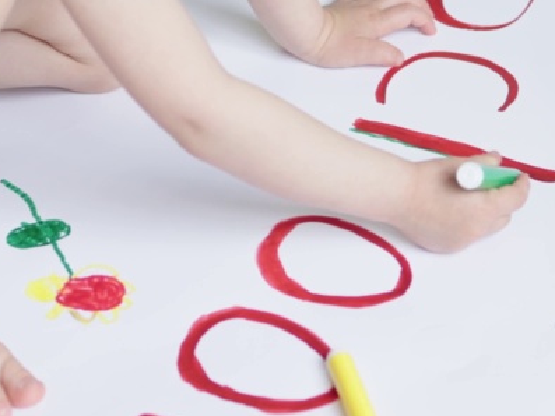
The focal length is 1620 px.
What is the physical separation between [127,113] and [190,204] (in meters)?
0.11

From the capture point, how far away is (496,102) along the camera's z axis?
1052 millimetres

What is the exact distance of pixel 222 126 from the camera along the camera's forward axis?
88cm

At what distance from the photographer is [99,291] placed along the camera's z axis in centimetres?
95

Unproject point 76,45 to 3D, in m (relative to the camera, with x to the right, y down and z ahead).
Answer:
(-0.13, -0.11, 1.07)

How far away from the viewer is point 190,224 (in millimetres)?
990

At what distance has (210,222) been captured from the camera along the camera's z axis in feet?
3.25

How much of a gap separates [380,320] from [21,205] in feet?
0.81

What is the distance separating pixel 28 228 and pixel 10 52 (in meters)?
0.14

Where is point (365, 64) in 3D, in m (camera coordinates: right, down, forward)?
(0.06, -0.10, 1.09)

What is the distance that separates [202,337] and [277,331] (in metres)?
0.04

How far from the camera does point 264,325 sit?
912 millimetres

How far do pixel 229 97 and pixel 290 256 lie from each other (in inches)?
4.9

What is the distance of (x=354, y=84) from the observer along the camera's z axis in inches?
42.5

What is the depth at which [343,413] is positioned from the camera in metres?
0.86

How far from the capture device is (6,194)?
1.03 metres

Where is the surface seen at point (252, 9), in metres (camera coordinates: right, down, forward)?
(-0.02, -0.14, 1.15)

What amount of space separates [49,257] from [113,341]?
89 mm
